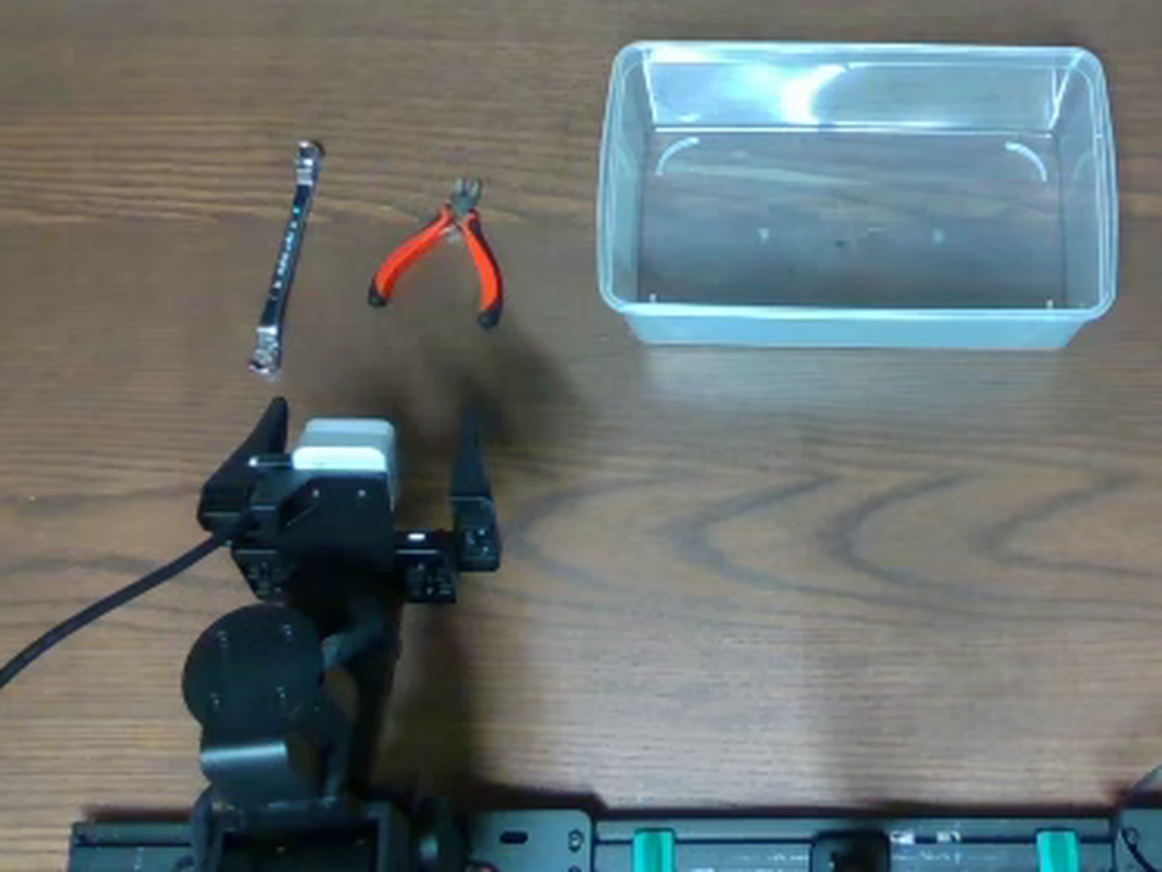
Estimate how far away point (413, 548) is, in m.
0.691
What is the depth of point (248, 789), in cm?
58.7
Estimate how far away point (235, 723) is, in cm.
57.3
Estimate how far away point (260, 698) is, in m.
0.578
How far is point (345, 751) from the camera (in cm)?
64.3
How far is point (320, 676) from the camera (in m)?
0.587
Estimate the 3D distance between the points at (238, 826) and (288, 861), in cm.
3.4
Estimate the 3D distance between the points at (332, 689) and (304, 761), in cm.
3.0
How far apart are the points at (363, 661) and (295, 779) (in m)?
0.091
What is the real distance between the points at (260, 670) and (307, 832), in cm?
10.8
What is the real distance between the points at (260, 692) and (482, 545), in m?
0.167
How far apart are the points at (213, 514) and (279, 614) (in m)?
0.126
